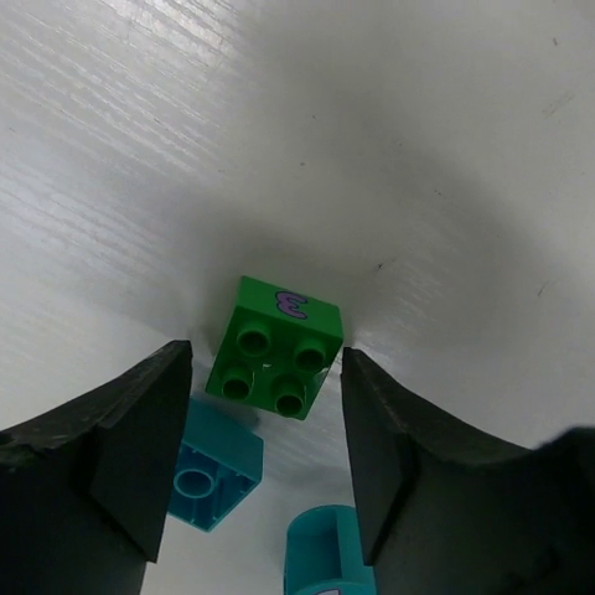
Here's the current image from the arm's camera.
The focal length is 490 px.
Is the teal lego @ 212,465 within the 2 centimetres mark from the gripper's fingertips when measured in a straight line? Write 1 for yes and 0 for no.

0

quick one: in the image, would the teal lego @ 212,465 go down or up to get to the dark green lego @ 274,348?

up

